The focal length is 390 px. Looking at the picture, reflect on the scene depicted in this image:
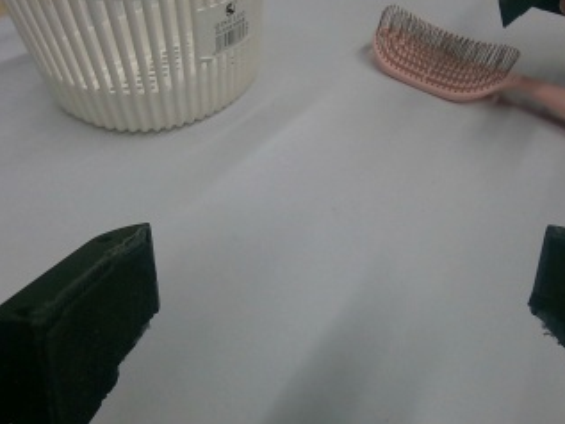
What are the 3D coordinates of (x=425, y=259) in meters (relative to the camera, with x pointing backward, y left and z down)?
(-0.206, -0.078, 0.026)

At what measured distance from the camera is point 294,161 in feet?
0.820

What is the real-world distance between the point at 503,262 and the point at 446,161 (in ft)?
0.274

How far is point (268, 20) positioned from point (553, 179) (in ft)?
0.954

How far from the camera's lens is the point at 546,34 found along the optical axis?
41.4 cm

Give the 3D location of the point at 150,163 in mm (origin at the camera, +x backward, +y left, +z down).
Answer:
(-240, 79, -30)

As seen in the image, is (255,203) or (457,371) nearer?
(457,371)

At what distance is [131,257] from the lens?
0.255ft

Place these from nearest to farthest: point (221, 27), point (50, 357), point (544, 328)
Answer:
point (50, 357), point (544, 328), point (221, 27)

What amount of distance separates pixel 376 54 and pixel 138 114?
0.210 meters

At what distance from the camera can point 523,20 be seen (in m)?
0.432

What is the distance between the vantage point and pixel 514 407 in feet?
0.519

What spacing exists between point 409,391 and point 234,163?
6.30 inches

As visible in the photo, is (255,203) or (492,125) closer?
(255,203)

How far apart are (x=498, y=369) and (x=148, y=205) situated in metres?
0.194

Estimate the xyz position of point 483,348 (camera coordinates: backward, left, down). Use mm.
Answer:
(-175, -95, 64)

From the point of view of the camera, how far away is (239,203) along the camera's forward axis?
0.224 meters

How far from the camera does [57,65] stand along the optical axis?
22.2cm

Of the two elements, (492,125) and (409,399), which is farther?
(492,125)

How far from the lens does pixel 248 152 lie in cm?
25.3

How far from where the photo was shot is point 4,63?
0.970ft

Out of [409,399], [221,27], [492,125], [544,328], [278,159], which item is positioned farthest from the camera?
[492,125]

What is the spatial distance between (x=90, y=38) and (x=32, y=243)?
107mm
